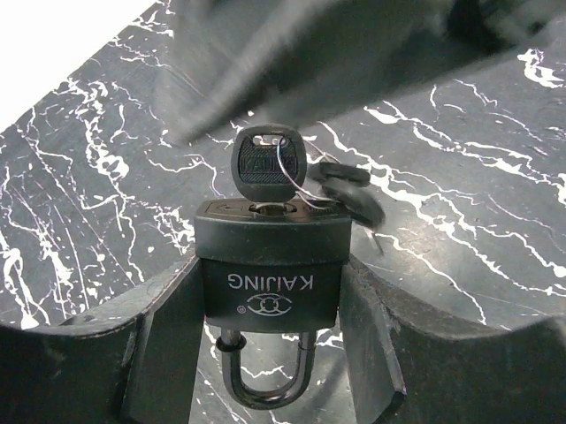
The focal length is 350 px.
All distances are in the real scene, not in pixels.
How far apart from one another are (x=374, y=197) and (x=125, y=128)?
267 mm

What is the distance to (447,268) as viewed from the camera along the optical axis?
9.04 inches

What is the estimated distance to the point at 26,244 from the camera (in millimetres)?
330

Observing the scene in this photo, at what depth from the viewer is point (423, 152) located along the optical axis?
10.61 inches

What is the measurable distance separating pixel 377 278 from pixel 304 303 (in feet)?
0.104

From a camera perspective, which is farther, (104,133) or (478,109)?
(104,133)

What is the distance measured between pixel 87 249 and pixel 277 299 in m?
0.250

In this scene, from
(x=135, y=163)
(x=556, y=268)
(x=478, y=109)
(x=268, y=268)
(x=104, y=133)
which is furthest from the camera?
(x=104, y=133)

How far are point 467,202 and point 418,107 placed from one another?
9.4 centimetres

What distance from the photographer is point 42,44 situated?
1.352 ft

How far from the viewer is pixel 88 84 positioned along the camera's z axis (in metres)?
0.414

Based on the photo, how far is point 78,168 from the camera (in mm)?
356

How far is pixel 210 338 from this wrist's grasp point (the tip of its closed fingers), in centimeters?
12.9

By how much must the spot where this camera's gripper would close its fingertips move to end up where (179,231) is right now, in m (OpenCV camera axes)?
(-0.080, -0.004, 0.144)

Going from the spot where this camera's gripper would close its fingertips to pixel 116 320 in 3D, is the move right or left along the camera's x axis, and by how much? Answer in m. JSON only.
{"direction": "left", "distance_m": 0.032}

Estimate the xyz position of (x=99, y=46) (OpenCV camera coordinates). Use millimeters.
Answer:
(-229, -217, 443)

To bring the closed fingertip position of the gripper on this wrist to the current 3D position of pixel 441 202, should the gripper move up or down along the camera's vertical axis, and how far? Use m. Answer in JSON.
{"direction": "up", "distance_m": 0.027}

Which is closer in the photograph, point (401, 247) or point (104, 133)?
point (401, 247)

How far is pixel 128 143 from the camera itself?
35.4 cm

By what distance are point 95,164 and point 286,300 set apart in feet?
1.000

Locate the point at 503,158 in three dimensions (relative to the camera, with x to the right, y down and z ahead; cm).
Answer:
(16.7, -4.1, 25.2)

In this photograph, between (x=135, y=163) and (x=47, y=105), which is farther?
(x=47, y=105)

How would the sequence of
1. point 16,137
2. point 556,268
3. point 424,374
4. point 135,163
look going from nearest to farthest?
1. point 424,374
2. point 556,268
3. point 135,163
4. point 16,137

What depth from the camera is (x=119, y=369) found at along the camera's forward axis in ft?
0.209

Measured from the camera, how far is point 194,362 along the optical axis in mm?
118

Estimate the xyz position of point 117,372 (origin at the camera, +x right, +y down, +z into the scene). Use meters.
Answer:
(-0.029, 0.029, 0.063)

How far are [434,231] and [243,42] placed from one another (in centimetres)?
20.8
